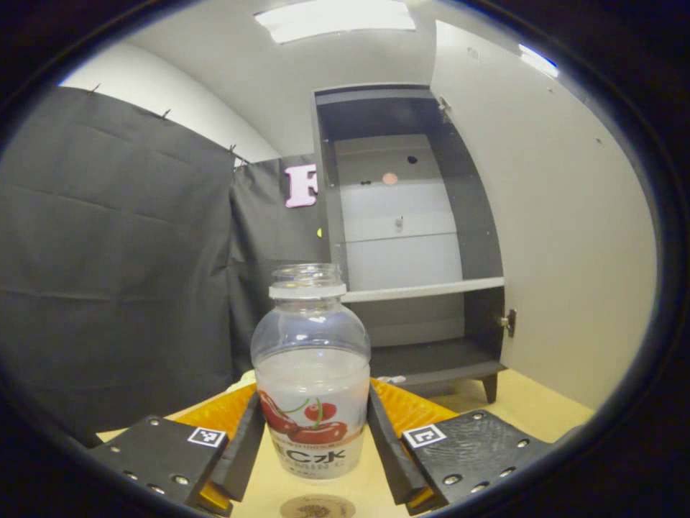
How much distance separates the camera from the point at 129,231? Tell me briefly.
Looks like 629 millimeters.
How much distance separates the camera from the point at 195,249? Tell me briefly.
Looks like 837 millimeters.
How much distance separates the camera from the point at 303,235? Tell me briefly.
Looks like 912 millimeters.
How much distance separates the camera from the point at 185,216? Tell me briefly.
Looks like 877 millimeters.
